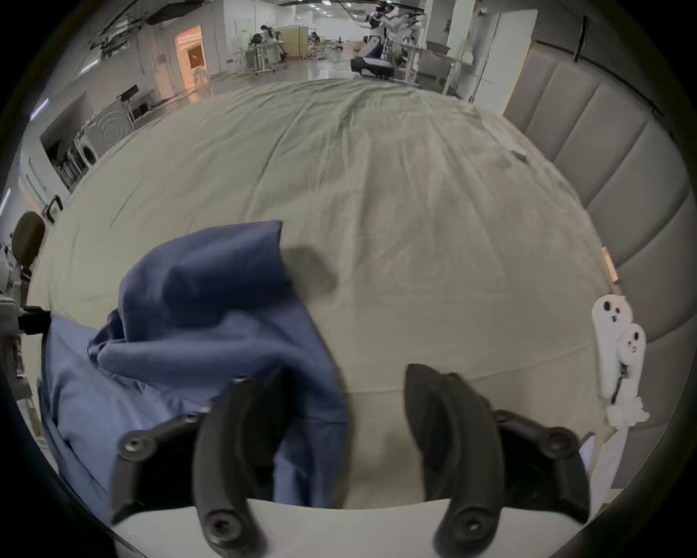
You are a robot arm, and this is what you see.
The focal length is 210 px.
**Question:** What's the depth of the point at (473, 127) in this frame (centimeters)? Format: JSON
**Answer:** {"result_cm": 29.6}

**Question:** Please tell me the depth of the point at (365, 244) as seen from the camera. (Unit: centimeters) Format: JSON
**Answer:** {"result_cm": 14.6}

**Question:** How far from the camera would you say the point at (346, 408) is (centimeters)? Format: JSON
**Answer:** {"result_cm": 9.8}

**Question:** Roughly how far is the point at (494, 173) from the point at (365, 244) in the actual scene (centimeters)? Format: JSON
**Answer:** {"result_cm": 23.6}

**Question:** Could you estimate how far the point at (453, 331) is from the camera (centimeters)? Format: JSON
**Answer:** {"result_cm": 12.1}

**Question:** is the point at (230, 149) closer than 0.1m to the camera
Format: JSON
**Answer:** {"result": false}

